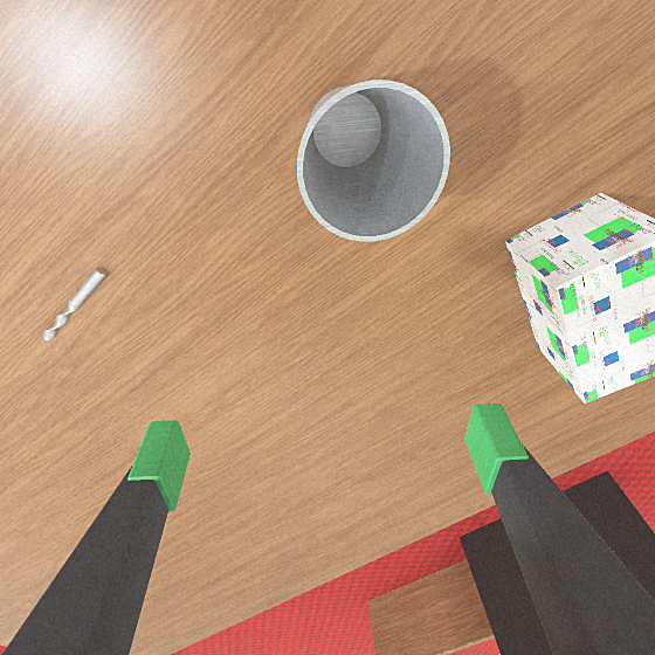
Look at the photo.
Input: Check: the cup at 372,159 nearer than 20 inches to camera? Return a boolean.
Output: True
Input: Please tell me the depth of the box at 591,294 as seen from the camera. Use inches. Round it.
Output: 12
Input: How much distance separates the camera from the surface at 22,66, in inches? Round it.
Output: 10
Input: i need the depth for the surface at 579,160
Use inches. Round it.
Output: 13
